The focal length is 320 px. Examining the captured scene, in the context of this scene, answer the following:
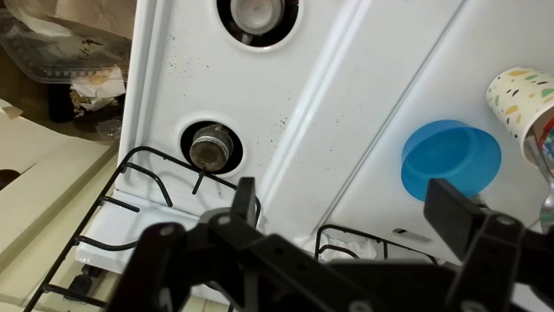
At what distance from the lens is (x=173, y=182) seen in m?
0.553

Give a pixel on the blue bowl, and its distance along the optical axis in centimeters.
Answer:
(452, 151), 44.2 centimeters

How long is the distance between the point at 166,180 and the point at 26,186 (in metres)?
0.339

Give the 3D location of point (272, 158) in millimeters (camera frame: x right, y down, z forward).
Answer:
(-11, 2, 508)

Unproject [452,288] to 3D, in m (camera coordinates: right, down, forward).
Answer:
(0.041, 0.031, 0.075)

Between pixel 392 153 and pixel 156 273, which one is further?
pixel 392 153

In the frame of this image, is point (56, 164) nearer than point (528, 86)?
No

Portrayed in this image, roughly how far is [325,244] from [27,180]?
2.055ft

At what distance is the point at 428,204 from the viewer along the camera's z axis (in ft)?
0.513

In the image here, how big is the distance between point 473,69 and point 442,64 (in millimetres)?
38

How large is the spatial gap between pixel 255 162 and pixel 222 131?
7.4 centimetres

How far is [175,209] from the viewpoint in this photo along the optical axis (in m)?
0.586

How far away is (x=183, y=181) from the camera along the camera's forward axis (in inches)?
21.64

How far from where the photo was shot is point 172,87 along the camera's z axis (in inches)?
17.95

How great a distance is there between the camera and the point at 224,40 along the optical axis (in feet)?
1.357

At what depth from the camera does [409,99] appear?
1.344 ft

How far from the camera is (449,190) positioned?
0.458 ft

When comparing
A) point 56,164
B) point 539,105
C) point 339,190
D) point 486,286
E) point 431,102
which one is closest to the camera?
point 486,286
